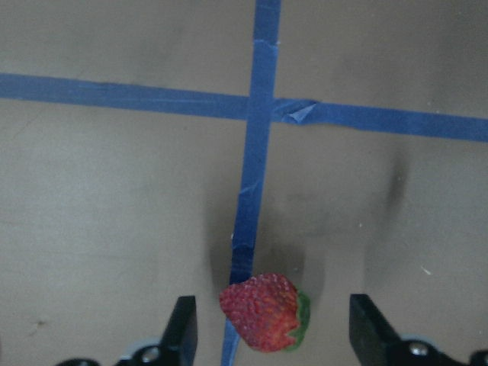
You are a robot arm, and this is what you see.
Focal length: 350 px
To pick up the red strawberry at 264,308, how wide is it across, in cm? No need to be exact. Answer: 3 cm
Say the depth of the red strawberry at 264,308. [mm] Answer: 146 mm
